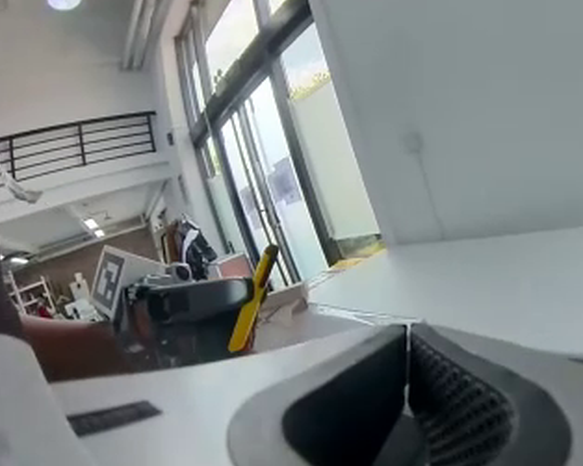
The image puts the point at column 177, row 34 at a depth of 172.0 inches.
The point at column 426, row 138 and the point at column 411, row 19 sit about 22.4 inches from each other.
Between the point at column 411, row 19 and the point at column 439, row 320, the object deeper in the scene is the point at column 411, row 19.
